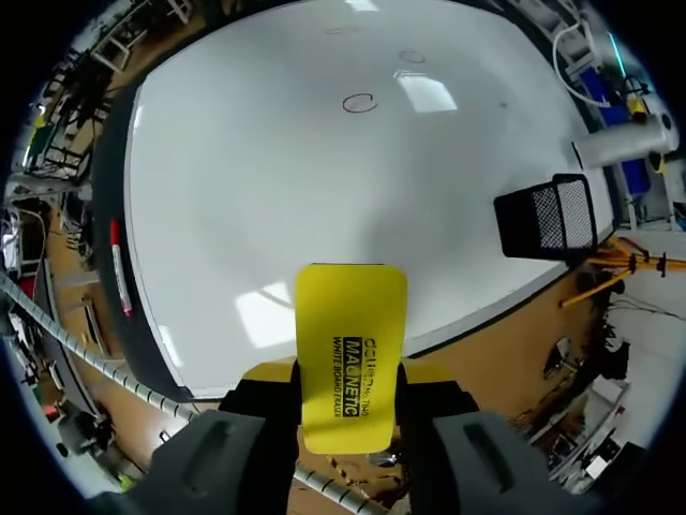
Of the yellow eraser at (352,358) and the point at (338,113), nearest the camera position is the yellow eraser at (352,358).
The image puts the point at (456,321) at a depth of 221 millimetres.
The distance from the camera to the point at (426,326) is 220 millimetres.
Measured from the camera, the point at (161,236) is 206 millimetres away.
